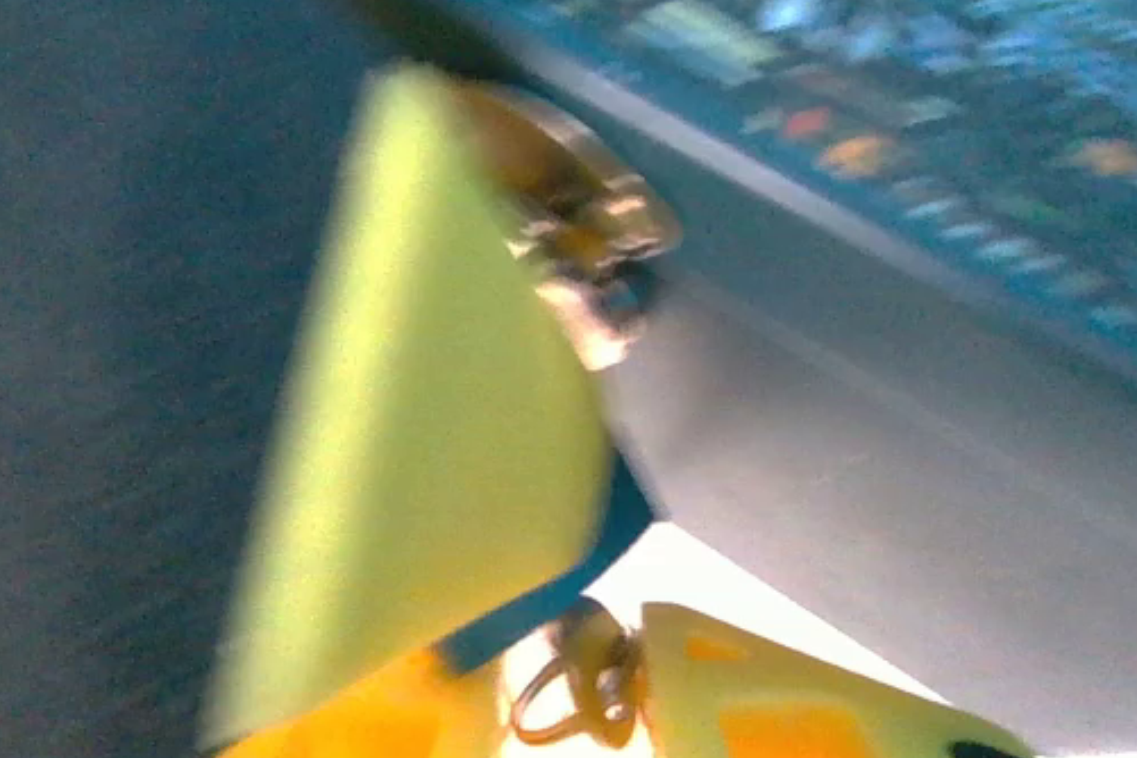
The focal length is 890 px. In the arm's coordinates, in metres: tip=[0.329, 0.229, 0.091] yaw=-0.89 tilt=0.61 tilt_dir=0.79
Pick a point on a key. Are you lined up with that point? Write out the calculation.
Key: at (577, 693)
Where the gripper would land if lowered straight down: (572, 650)
Gap right in the image ≈ 0.000 m
Gap up in the image ≈ -0.003 m
Image right, in the arm's axes = (cos(yaw), sin(yaw)) = (cos(-0.89), sin(-0.89)) = (0.629, -0.777)
Image up, in the arm's axes = (-sin(yaw), cos(yaw)) = (0.777, 0.629)
Move = gap right × image right + gap up × image up = 0.000 × (0.629, -0.777) + (-0.003) × (0.777, 0.629) = (-0.002, -0.002) m
Target = tip + move = (0.329, 0.229) + (-0.002, -0.002) = (0.327, 0.227) m
Length of the move = √((-0.002)² + (-0.002)²) = 0.003 m
Lined up (within 0.02 m)? 0.003 < 0.02, so yes
